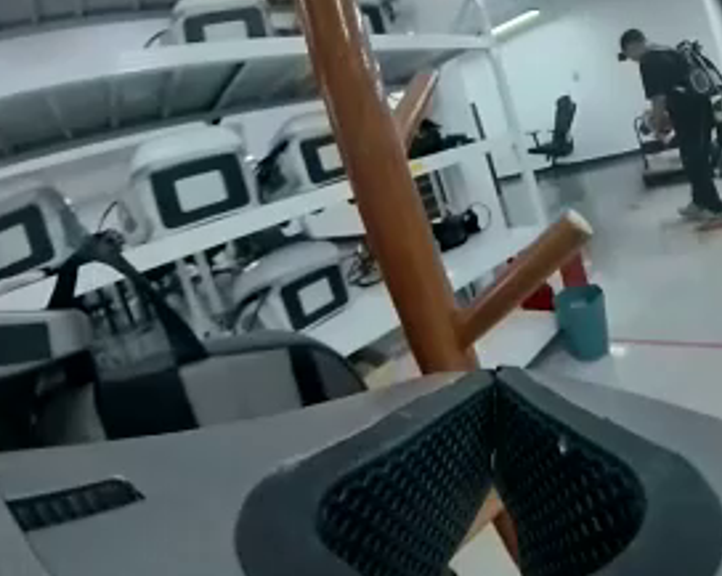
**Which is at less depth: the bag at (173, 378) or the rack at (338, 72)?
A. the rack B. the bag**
A

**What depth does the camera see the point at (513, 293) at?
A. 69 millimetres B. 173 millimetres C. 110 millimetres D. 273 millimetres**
B

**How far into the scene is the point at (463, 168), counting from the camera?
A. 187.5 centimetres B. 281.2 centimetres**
A

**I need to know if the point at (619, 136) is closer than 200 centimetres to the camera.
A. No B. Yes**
A

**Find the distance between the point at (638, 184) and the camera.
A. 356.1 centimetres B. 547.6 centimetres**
A

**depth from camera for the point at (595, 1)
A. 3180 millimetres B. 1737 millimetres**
A

